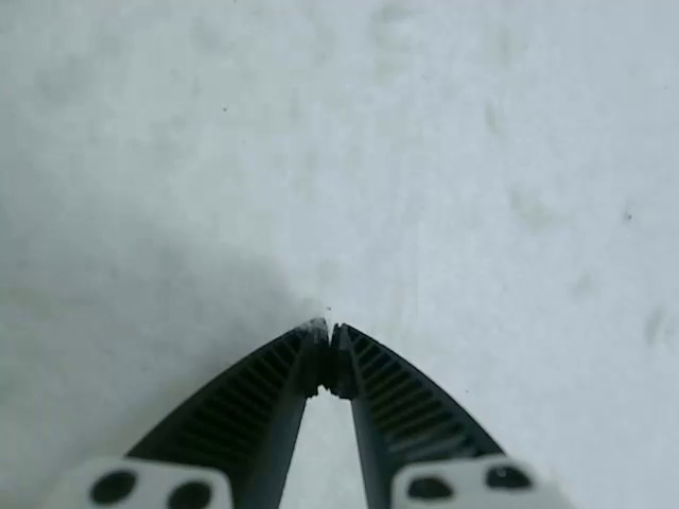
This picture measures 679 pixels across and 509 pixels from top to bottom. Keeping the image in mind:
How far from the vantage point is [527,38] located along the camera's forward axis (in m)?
0.166

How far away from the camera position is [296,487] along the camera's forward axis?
0.136 m

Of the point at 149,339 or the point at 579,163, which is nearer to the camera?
the point at 149,339

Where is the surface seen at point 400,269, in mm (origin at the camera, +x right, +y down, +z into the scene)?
(16, 5, 148)

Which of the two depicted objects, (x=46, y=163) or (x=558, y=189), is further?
(x=558, y=189)

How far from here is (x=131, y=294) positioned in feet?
0.402

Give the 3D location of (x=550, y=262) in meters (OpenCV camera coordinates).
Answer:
(0.069, 0.003, 0.166)

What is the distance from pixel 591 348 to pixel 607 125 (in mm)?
81

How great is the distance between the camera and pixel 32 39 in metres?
0.117

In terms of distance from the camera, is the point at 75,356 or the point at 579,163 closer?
the point at 75,356

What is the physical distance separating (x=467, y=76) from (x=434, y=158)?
0.030 meters

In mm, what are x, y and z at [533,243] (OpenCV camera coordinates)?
(63, -4, 164)

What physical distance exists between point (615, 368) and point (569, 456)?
0.036m

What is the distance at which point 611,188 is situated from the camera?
0.579 ft

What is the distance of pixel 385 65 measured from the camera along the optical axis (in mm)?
148

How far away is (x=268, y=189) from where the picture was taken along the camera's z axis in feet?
0.445

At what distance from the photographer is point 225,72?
133 millimetres

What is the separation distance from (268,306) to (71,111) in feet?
0.230

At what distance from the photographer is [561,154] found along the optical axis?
0.556ft

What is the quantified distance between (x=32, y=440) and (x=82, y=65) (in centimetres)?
9.3
